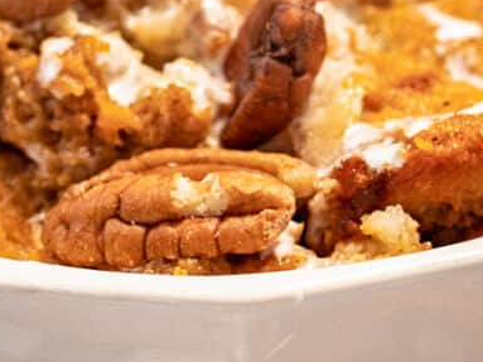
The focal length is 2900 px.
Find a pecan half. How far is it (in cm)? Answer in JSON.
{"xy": [172, 211], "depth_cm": 31.9}
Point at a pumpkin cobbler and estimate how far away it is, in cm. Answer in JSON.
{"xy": [206, 109], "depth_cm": 34.1}
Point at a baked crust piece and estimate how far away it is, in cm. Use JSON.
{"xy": [477, 168], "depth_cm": 32.5}
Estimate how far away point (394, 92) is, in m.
0.348
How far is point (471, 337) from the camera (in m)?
0.321
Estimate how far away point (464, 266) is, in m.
0.314
